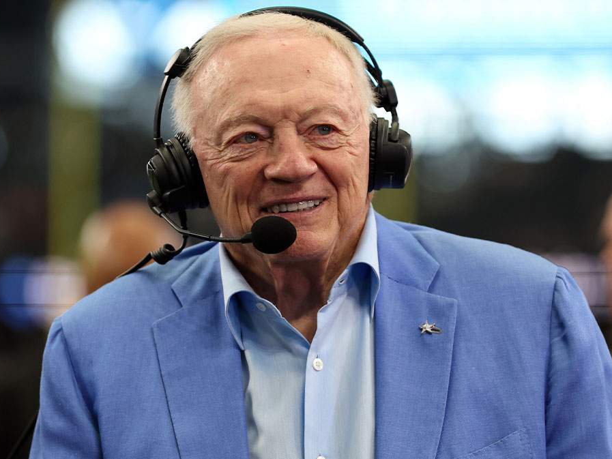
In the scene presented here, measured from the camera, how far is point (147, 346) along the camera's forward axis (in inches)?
108

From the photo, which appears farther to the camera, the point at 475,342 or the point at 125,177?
the point at 125,177

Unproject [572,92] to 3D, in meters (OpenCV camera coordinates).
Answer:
(1.22, -0.63, 7.05)

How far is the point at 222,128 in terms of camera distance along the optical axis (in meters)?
2.69

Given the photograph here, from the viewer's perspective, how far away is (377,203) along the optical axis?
6.97m

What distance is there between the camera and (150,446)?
8.30ft

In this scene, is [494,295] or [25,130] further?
[25,130]

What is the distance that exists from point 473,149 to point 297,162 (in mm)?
4530

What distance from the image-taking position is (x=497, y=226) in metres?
6.87

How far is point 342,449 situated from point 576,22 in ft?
15.9

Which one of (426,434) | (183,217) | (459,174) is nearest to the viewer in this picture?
(426,434)

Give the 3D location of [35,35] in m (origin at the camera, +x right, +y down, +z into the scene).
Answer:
(-1.26, -0.90, 7.19)

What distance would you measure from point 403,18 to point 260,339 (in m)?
4.46

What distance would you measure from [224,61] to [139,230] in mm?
3027

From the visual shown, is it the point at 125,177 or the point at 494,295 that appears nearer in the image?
the point at 494,295

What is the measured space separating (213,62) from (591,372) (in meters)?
0.86

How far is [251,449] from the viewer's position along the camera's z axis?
2.60 metres

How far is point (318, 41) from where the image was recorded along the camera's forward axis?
2.71 meters

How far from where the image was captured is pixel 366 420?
2.57 metres

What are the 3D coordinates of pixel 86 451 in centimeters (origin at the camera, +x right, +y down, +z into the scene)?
(-37, 38, 263)

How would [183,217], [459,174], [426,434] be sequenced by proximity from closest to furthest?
[426,434] → [183,217] → [459,174]

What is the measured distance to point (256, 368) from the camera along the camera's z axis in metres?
2.71

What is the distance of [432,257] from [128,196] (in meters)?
4.25
